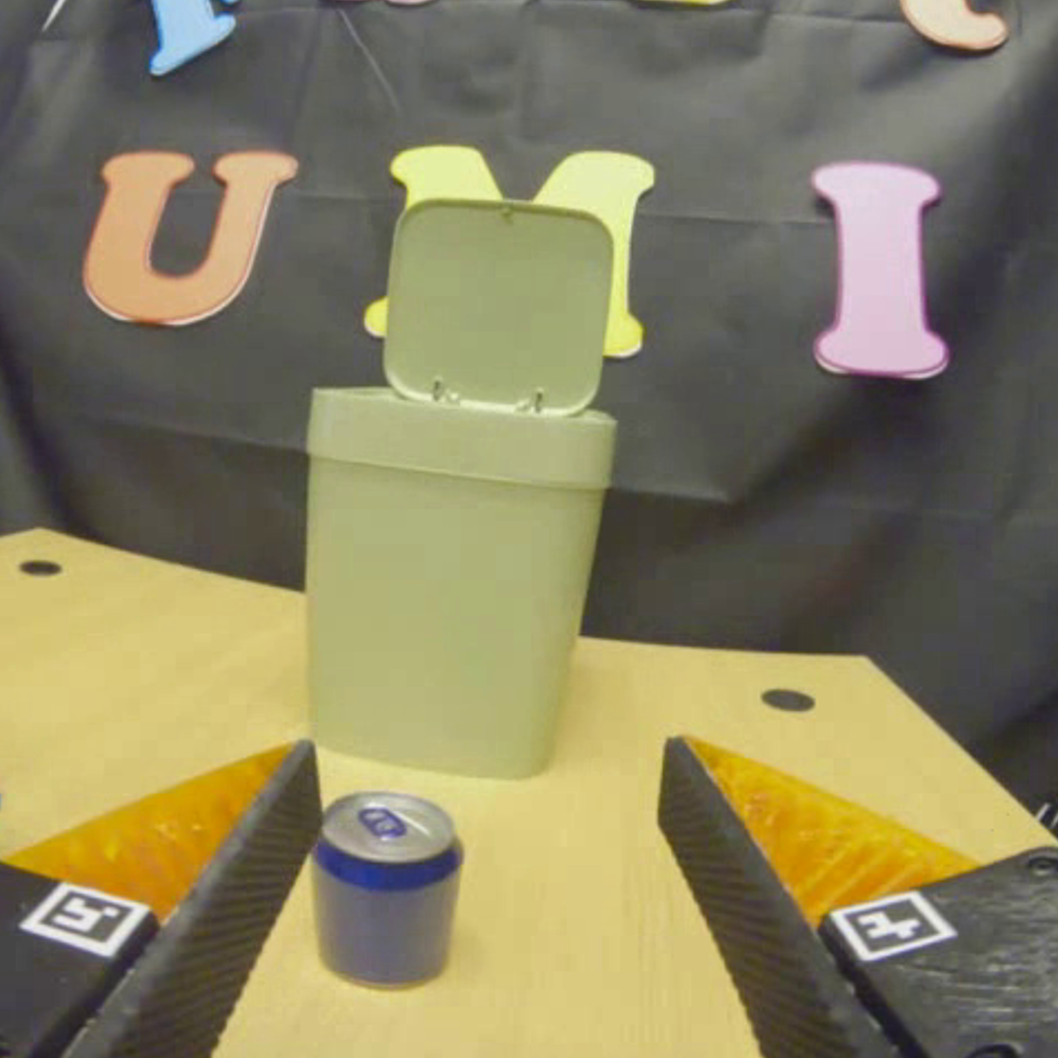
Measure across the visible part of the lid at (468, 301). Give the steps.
Real size ≈ 19.0 cm
Edges: (389, 294), (608, 315)
Apparent size = √((608 - 389)² + (315 - 294)²) = 220 px
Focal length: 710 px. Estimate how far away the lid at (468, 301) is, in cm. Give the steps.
Depth = focal length × real size / apparent size = 710 × 19.0 / 220 = 61.3 cm
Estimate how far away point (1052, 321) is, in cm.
66.3
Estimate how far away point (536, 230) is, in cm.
58.1
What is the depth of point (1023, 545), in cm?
68.3
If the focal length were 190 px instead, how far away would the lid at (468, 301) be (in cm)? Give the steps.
Depth = focal length × real size / apparent size = 190 × 19.0 / 220 = 16.4 cm
